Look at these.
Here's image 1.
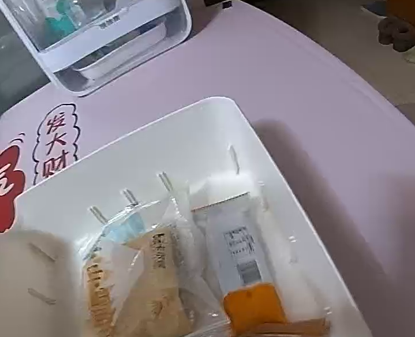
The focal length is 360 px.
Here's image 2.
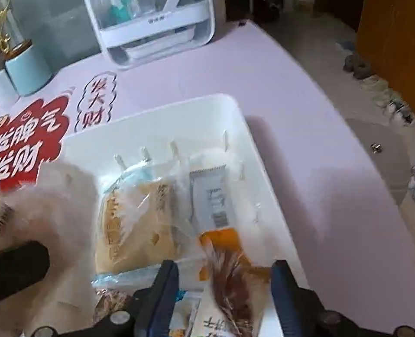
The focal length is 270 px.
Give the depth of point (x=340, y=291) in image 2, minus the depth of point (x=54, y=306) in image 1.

-7.2 centimeters

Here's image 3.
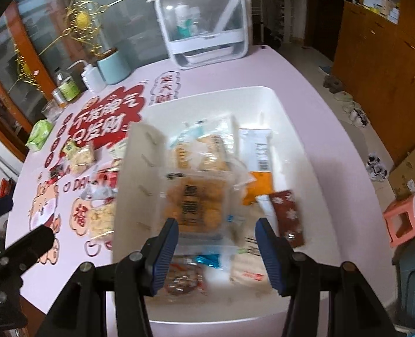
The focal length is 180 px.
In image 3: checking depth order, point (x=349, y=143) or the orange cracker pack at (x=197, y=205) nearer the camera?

the orange cracker pack at (x=197, y=205)

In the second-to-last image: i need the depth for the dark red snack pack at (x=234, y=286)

22.2 centimeters

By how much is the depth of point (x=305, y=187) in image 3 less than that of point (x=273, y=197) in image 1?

7.0 centimeters

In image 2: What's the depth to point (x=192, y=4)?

47.9 centimeters

